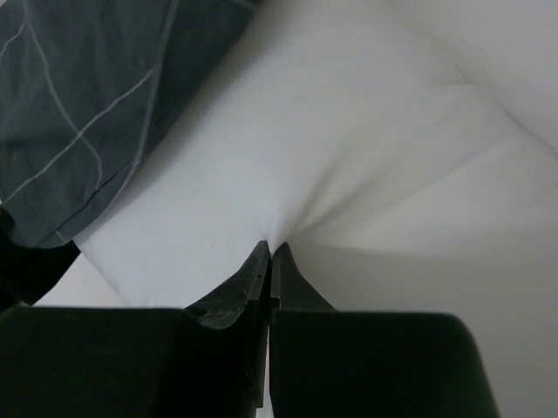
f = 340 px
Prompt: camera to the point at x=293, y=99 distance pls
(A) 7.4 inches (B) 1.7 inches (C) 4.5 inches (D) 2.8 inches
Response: A

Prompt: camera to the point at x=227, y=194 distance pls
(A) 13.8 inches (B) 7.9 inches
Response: B

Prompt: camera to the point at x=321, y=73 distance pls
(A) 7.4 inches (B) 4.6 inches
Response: A

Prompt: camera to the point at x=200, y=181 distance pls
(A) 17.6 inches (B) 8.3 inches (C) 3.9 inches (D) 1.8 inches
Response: B

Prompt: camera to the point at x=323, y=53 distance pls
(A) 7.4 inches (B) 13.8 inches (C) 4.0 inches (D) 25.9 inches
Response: A

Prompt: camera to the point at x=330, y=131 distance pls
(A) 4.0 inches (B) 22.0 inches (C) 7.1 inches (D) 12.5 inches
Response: C

